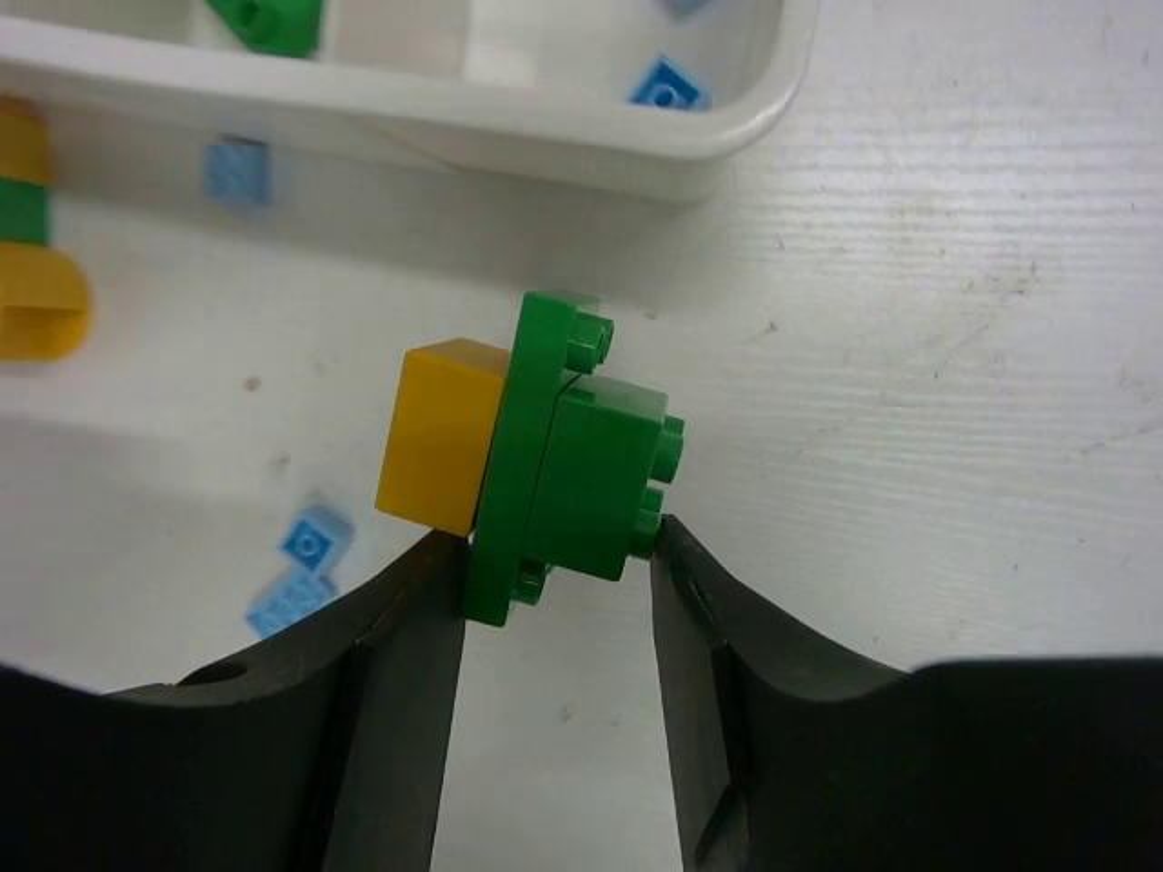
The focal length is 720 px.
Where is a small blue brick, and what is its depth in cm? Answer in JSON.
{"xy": [237, 173], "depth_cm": 21.0}
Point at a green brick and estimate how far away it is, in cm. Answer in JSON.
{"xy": [22, 200], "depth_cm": 22.6}
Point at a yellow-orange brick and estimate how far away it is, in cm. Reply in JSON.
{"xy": [449, 380], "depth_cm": 12.9}
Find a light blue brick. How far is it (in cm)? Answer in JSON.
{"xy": [317, 544], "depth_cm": 22.0}
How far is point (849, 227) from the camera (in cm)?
18.7
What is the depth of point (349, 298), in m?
0.218
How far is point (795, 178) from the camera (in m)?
0.188
